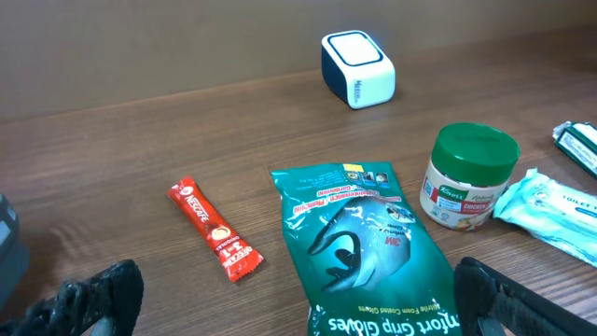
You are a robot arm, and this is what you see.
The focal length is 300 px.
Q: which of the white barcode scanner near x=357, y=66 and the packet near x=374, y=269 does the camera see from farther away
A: The white barcode scanner is the farther one.
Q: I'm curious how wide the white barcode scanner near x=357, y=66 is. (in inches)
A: Close to 4.3in.
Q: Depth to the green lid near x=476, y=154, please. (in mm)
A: 255mm from the camera.
